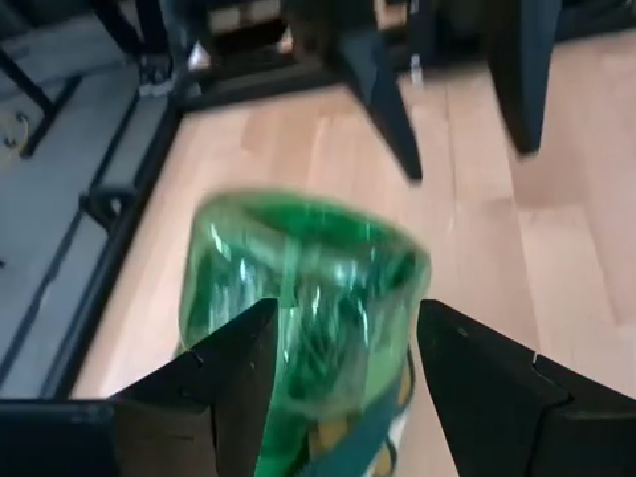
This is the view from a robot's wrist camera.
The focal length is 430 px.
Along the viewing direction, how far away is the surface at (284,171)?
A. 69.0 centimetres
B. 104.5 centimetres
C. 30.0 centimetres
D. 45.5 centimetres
D. 45.5 centimetres
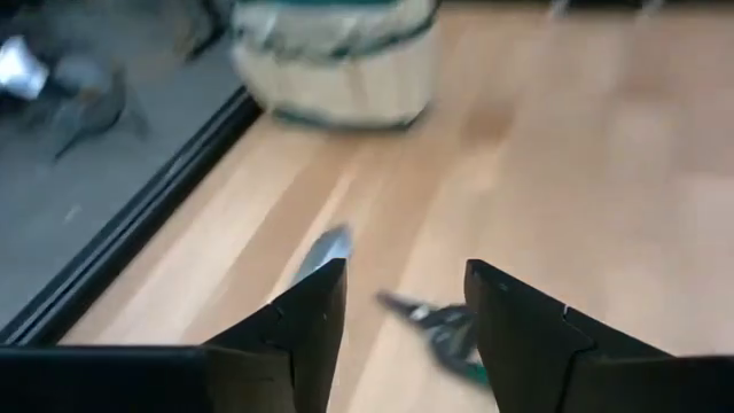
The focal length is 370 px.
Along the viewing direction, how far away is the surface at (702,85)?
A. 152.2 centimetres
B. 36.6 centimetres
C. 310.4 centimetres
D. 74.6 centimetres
B. 36.6 centimetres
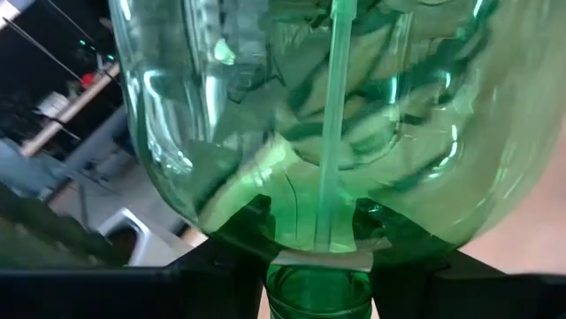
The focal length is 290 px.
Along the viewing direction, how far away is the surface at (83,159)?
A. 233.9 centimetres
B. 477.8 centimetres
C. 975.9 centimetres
A. 233.9 centimetres
